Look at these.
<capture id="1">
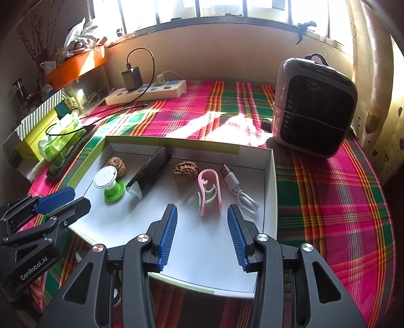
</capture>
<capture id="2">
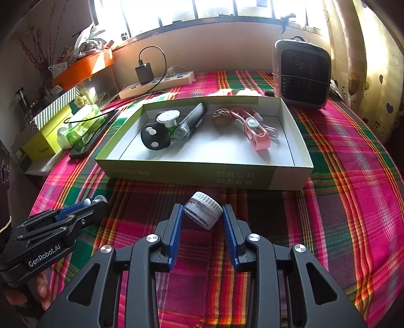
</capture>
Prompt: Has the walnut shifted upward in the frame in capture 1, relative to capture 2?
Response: no

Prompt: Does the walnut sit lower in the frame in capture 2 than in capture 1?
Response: no

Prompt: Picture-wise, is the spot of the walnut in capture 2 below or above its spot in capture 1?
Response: above

